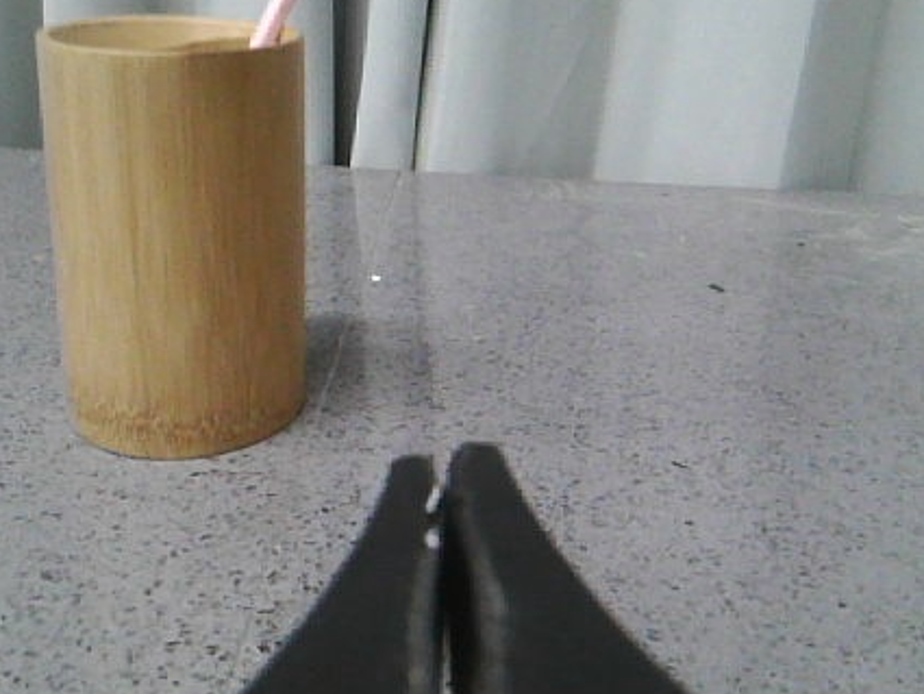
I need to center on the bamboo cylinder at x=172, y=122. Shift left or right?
left
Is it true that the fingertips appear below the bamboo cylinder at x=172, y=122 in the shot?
yes
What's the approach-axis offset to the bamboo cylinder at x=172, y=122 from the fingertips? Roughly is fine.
roughly 199 millimeters
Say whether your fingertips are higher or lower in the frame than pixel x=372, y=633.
higher
